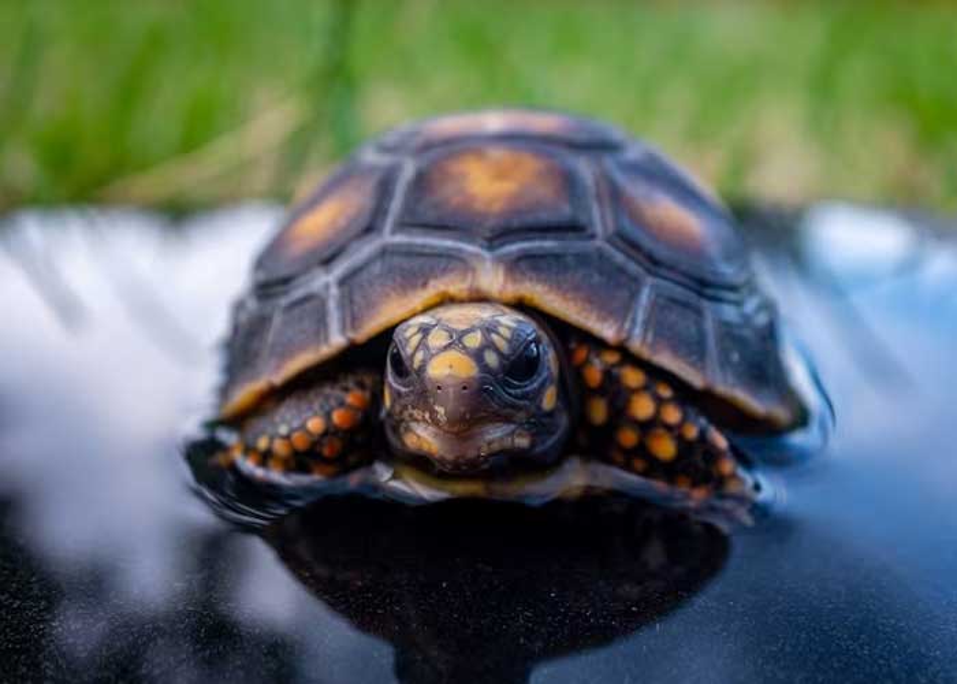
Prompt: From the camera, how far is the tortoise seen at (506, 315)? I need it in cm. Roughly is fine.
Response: 26

